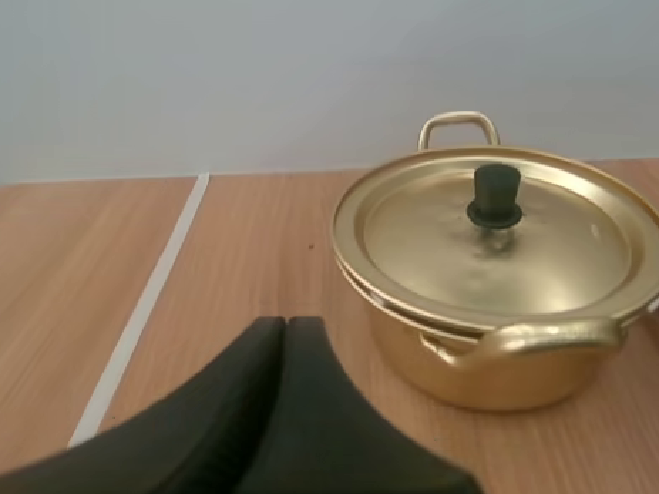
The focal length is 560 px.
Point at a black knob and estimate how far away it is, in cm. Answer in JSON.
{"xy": [493, 209], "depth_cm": 27.8}
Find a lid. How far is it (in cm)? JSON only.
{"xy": [471, 238], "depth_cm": 27.4}
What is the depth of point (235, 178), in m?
0.501
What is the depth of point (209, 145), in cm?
49.5
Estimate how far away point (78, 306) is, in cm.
36.1
